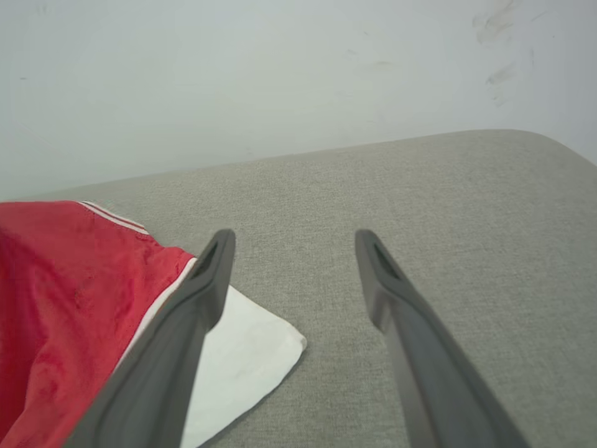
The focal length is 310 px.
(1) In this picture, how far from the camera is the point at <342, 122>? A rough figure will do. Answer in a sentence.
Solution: The point at <342, 122> appears at a camera distance of 573 mm.
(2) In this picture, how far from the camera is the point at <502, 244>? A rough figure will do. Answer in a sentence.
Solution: The point at <502, 244> appears at a camera distance of 255 mm.
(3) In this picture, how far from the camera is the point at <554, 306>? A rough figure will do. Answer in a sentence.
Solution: The point at <554, 306> appears at a camera distance of 208 mm.
